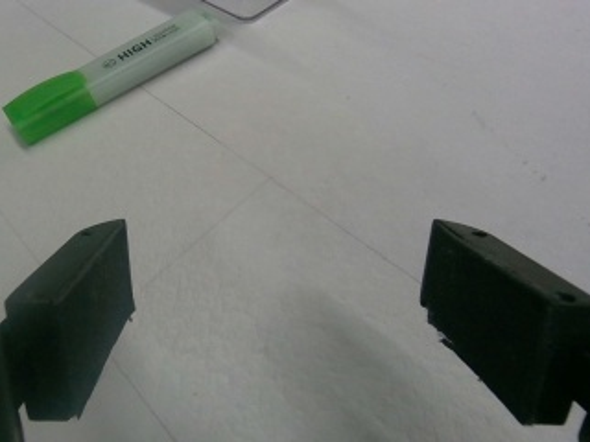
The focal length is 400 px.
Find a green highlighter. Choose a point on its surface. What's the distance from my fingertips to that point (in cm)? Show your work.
Where the fingertips would meet: pixel (272, 251), depth ≈ 11.2 cm
Green highlighter: pixel (70, 94), depth ≈ 19.3 cm
Ahead = object depth - fingertip depth = 19.3 - 11.2 = 8.1 cm
Right of the fingertips ≈ -9.1 cm
Down from the fingertips ≈ -7.0 cm
Total distance = sqrt(ahead^2 + right^2 + down^2) = sqrt(8.1^2 + (-9.1)^2 + (-7.0)^2) = 14.1 cm
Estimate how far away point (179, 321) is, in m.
0.14
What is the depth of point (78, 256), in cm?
7.9
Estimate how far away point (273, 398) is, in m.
0.12
